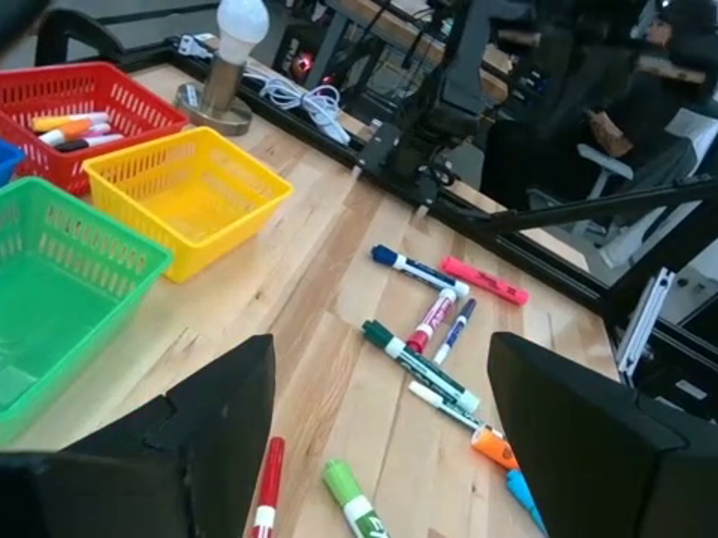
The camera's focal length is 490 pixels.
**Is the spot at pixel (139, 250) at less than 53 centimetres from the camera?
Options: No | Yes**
Yes

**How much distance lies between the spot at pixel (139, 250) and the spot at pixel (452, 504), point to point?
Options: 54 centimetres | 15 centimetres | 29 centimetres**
29 centimetres

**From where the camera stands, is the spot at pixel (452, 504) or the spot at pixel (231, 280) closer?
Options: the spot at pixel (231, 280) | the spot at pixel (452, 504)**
the spot at pixel (452, 504)

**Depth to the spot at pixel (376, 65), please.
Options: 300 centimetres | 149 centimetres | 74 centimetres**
300 centimetres

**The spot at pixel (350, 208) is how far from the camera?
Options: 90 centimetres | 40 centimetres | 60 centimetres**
60 centimetres

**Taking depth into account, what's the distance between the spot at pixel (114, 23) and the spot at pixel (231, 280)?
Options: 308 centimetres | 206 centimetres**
308 centimetres

